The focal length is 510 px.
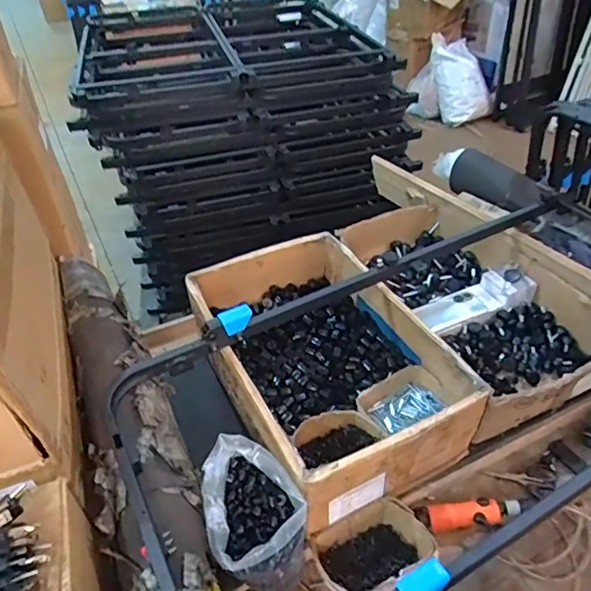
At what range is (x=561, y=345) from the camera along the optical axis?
1042mm

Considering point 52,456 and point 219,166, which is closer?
point 52,456

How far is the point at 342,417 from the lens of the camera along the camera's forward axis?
2.987 ft

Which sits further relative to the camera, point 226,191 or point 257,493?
point 226,191

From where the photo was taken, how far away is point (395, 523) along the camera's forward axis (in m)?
0.826

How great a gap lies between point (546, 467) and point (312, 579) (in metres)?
0.463

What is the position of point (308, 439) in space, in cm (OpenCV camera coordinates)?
(2.2, 25.4, 90.3)

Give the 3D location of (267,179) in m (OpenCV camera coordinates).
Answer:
(-0.098, -0.413, 1.818)

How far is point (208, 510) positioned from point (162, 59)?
2.162 metres

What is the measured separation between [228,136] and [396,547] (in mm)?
1334

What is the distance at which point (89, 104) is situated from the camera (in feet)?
5.176

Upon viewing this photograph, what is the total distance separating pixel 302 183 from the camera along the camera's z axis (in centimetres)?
182.6

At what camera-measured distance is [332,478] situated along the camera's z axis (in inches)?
28.07

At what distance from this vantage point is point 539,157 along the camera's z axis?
141.4 cm

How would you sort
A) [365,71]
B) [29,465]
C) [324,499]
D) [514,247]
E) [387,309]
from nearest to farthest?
1. [29,465]
2. [324,499]
3. [387,309]
4. [514,247]
5. [365,71]

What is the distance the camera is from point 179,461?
74.3 cm

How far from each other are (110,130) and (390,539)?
56.54 inches

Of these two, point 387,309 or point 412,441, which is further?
point 387,309

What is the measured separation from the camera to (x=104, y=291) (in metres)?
1.031

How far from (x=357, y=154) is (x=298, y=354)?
3.054 ft

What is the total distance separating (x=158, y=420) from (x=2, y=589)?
0.969 feet

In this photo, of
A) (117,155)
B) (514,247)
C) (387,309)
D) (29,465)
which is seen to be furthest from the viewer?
(117,155)

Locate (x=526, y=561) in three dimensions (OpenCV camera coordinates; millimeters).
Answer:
(628, 725, 1393)
